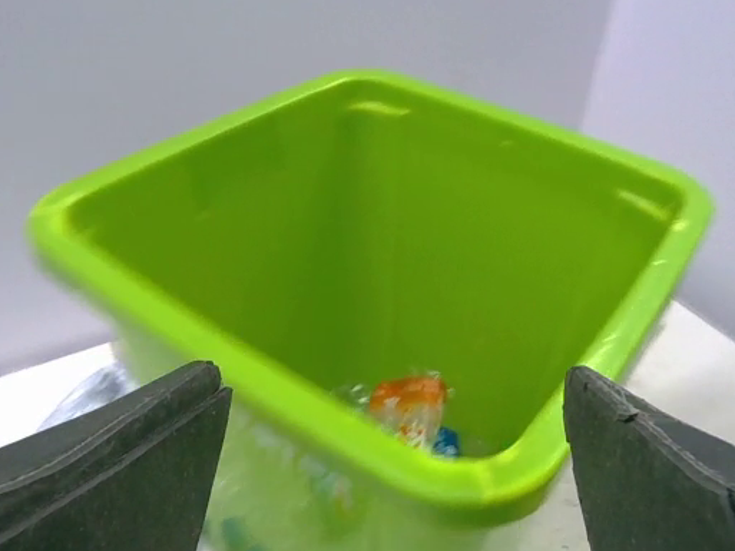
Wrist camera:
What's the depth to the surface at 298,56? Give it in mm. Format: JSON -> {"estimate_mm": 706}
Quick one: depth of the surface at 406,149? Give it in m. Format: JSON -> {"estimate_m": 0.503}
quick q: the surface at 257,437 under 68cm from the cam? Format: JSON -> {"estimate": true}
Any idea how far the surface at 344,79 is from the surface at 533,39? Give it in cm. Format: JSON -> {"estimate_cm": 48.1}
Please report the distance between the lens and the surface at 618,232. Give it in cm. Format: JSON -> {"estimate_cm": 41.7}
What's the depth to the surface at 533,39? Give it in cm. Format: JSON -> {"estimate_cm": 86.1}
